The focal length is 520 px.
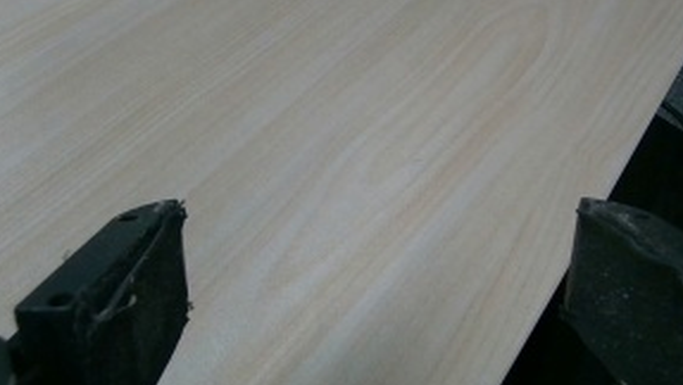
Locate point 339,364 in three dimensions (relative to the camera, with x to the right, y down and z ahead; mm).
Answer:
(-1, 46, 139)

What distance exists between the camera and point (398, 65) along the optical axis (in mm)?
207

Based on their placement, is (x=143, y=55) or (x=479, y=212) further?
(x=143, y=55)

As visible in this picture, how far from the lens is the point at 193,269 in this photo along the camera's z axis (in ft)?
0.501

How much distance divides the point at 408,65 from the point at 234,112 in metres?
0.072

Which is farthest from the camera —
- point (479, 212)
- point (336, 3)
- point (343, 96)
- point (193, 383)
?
point (336, 3)

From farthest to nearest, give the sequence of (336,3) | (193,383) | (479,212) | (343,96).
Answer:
1. (336,3)
2. (343,96)
3. (479,212)
4. (193,383)

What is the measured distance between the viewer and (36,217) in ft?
0.525

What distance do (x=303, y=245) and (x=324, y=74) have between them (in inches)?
2.98

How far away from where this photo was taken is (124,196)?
16.6cm

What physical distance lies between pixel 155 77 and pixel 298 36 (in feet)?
0.196

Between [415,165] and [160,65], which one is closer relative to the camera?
[415,165]

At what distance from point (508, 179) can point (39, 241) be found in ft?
0.497

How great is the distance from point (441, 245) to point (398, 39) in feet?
0.320

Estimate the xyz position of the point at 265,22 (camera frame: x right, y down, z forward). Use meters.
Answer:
(-0.032, -0.072, 0.218)

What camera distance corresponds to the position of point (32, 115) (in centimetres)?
18.3

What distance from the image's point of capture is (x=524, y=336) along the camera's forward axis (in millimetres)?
147

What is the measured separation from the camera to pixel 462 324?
0.147 m

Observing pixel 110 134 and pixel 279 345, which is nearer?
pixel 279 345

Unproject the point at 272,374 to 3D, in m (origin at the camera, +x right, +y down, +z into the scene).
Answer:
(-0.018, 0.048, 0.137)

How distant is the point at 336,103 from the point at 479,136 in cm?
5.4

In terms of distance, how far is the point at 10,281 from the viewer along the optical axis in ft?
0.485

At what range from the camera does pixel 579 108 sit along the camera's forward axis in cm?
19.8
